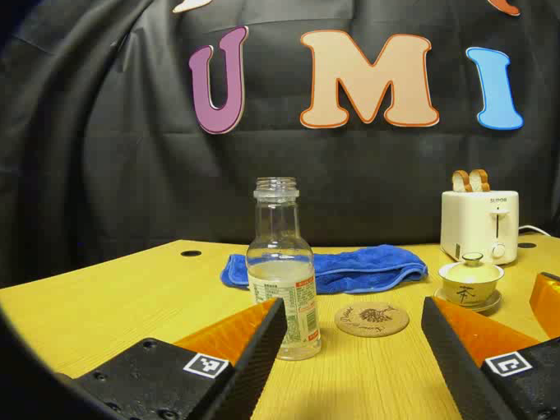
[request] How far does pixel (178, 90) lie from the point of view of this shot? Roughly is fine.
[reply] 74 centimetres.
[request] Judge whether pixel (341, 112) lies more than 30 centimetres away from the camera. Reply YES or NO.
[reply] YES.
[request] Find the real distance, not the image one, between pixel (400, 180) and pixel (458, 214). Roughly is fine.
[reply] 22 centimetres.
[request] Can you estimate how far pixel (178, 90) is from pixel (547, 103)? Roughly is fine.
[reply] 127 centimetres.
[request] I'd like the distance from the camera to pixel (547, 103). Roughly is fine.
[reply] 46 centimetres.
